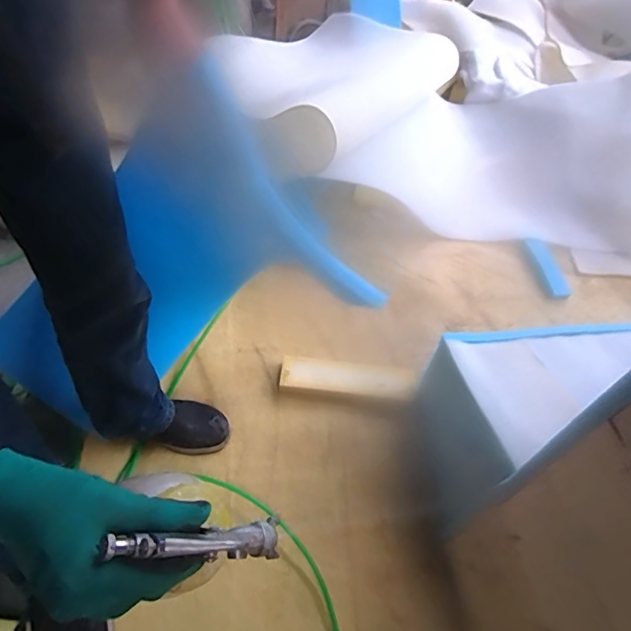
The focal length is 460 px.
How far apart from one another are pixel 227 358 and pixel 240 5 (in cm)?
140.9

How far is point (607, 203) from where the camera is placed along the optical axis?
4.712ft

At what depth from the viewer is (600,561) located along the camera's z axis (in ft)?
1.504

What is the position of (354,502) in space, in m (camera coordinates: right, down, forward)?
(0.076, 0.360, 0.890)

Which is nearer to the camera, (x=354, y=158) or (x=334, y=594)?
(x=334, y=594)

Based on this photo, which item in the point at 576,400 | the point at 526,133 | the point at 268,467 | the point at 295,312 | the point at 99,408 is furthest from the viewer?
the point at 526,133

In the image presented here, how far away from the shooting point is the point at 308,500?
2.933 feet

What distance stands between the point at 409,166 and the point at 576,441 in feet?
4.164

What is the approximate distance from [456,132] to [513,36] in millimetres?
589

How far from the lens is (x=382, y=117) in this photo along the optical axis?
1.640 meters

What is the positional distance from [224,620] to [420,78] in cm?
168.4

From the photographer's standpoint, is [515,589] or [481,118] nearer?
[515,589]

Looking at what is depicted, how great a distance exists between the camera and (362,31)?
1.696 m

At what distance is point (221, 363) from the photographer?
108.7 centimetres

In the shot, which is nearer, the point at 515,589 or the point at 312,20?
the point at 515,589

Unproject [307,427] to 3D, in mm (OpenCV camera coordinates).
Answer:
(-17, 245, 1015)

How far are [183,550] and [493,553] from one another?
53.2 cm

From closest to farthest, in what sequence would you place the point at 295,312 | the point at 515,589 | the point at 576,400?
the point at 515,589 → the point at 576,400 → the point at 295,312

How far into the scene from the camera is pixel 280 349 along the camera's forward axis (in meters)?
1.132

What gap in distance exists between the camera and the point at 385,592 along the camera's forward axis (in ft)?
2.624

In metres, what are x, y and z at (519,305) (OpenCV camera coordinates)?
(0.527, -0.026, 1.192)

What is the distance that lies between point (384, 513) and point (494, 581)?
237 millimetres

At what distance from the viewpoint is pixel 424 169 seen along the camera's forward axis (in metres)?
1.577
